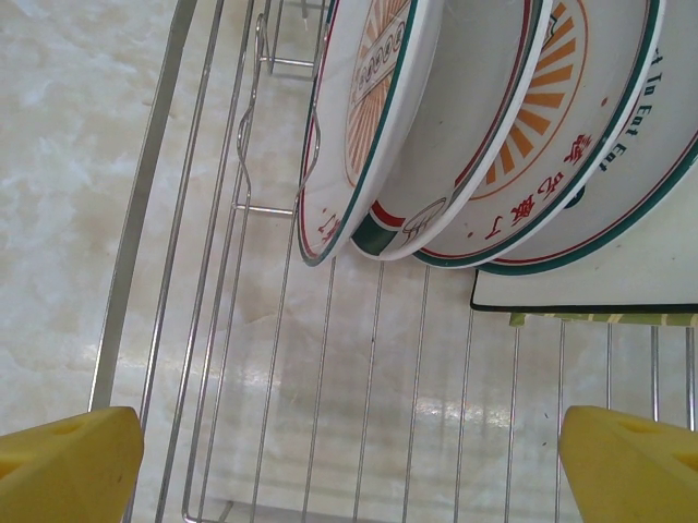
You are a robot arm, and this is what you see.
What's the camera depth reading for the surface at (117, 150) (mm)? 312 millimetres
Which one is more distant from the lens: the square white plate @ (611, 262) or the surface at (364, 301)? The surface at (364, 301)
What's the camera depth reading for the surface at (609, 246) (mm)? 202 millimetres
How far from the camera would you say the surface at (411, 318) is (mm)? 295 millimetres
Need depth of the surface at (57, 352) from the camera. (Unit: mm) 288 millimetres
